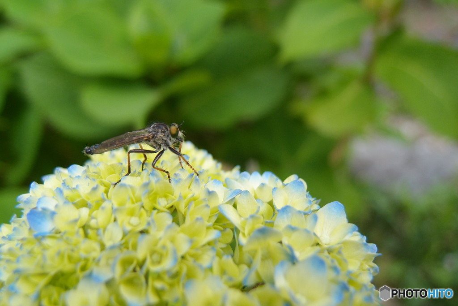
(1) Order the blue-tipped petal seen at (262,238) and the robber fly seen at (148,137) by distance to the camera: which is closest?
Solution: The blue-tipped petal
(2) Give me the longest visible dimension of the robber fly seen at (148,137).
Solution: 2 cm
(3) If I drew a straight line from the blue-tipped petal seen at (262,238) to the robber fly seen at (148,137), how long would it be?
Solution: 4 cm
